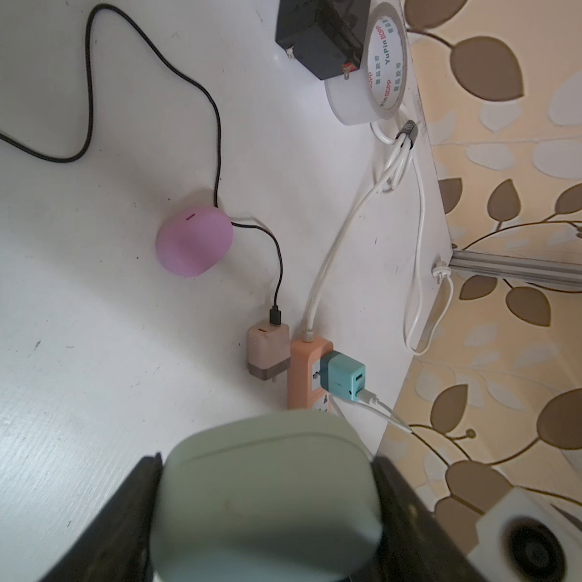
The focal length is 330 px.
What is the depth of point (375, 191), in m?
0.42
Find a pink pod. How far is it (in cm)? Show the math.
Location: (194, 241)
Endpoints: (162, 264), (225, 213)
Size in pixels = sqrt((225 - 162)^2 + (264 - 213)^2) = 81 px
Real size: about 5.9 cm
Depth = focal length * real size / size in pixels = 330 * 5.9 / 81 = 24.0 cm
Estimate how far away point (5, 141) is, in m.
0.17
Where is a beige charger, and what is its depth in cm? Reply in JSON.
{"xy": [267, 353], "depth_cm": 31.3}
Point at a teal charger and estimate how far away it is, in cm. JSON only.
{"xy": [342, 377], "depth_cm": 34.9}
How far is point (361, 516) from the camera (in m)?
0.07
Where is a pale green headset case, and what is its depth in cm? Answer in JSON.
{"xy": [265, 468], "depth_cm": 7.3}
